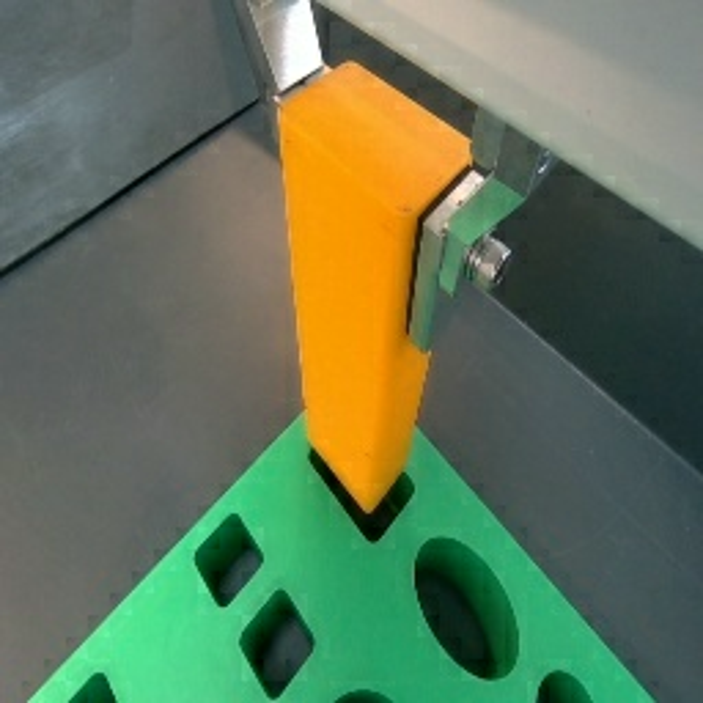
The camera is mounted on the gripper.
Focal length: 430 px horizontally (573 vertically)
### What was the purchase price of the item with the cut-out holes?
The purchase price cannot be determined from the photograph.

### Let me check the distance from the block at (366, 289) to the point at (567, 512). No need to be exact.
225 mm.

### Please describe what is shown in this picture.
A gripper with metallic jaws holds an orange rectangular block over a green board with holes of various shapes, with dark grey surfaces in the background.

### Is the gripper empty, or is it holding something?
The gripper is holding something.

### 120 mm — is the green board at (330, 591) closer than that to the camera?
No.

